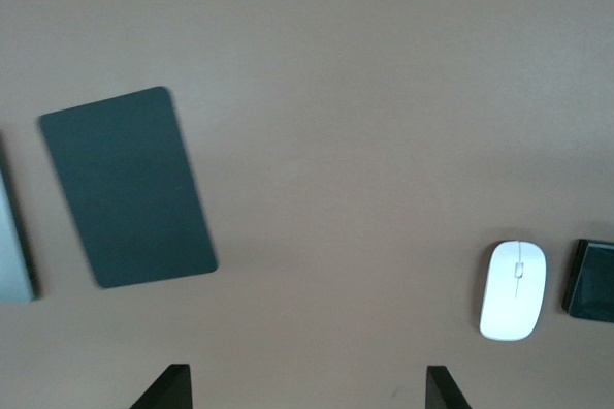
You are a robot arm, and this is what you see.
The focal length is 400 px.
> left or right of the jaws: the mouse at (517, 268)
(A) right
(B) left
(A) right
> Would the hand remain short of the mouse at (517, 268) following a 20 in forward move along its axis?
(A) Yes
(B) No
(B) No
